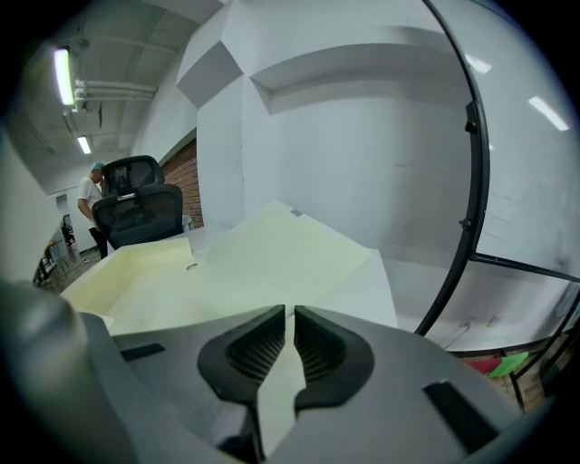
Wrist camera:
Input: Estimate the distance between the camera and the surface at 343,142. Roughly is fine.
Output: 47 centimetres
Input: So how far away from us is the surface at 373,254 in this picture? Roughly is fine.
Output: 35 centimetres
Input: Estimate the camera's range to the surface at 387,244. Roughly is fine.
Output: 49 centimetres
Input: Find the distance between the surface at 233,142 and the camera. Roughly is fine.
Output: 49 centimetres
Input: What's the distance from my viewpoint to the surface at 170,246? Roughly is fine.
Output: 30 centimetres
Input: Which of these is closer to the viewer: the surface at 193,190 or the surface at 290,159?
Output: the surface at 290,159
